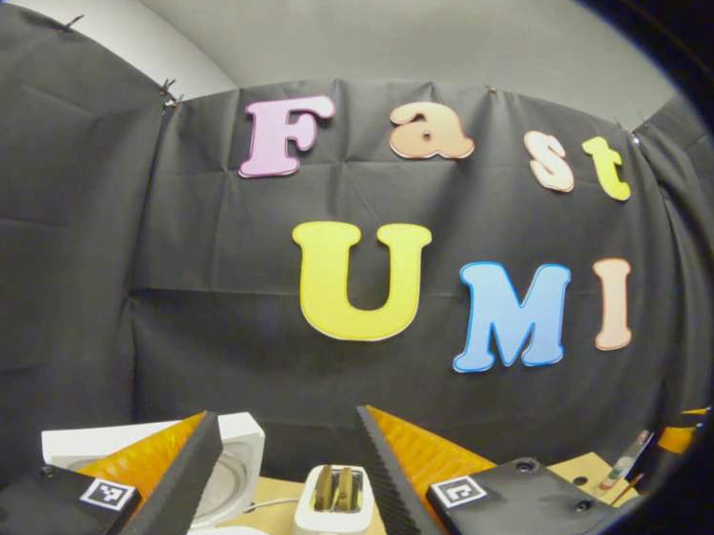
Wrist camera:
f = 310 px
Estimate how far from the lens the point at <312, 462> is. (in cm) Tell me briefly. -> Roughly 68.5 centimeters from the viewpoint.
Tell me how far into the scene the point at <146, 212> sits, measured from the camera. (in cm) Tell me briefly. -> Looks like 77.1 centimeters.
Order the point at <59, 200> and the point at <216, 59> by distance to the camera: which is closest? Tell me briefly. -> the point at <59, 200>
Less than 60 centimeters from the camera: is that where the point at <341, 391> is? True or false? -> false
